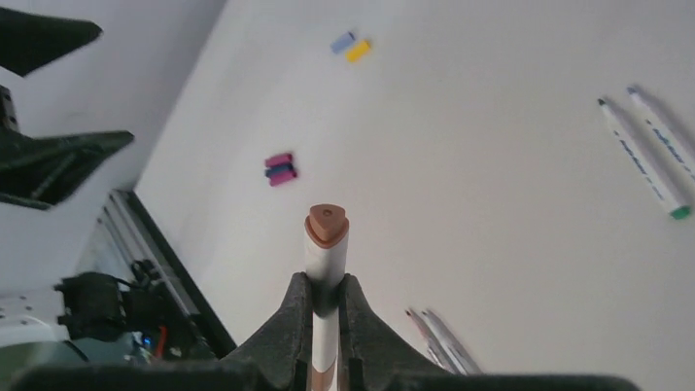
Operator: what depth is the pen at <660, 184> at
In m, please. Just the number.
Robot: 0.305
Operator: Set the gripper width for the peach-coloured cap at <325, 223>: how wide is it, in m? Just the number.
Robot: 0.013
Operator: Estimate how far from the lens the peach-coloured cap at <325, 223> is. In m, please. Just the number.
Robot: 0.118
